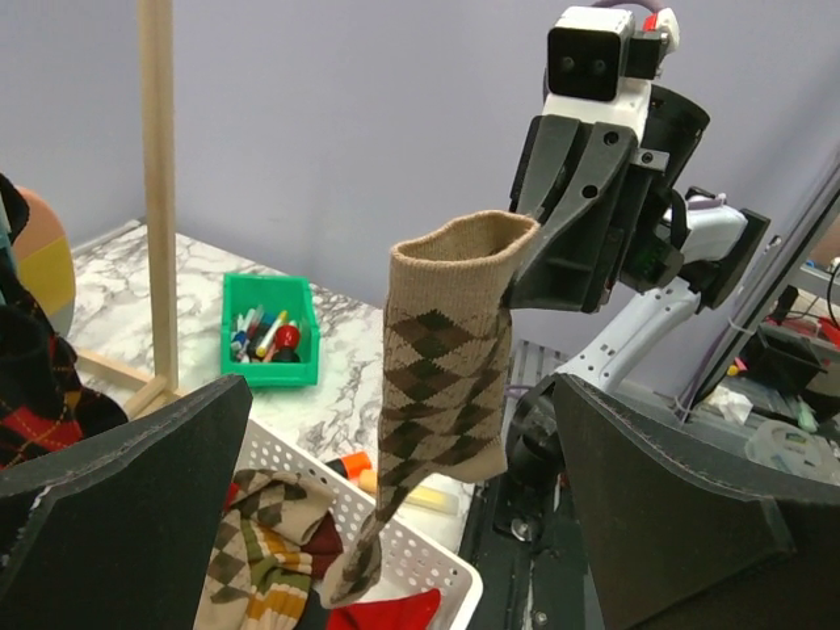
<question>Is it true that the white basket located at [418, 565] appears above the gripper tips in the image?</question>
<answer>no</answer>
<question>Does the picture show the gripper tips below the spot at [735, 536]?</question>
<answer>no</answer>
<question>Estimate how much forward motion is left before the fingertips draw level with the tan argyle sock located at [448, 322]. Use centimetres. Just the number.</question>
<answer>4.9</answer>
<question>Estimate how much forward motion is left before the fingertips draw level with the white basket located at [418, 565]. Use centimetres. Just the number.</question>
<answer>5.2</answer>
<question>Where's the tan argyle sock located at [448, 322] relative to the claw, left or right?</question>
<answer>right</answer>
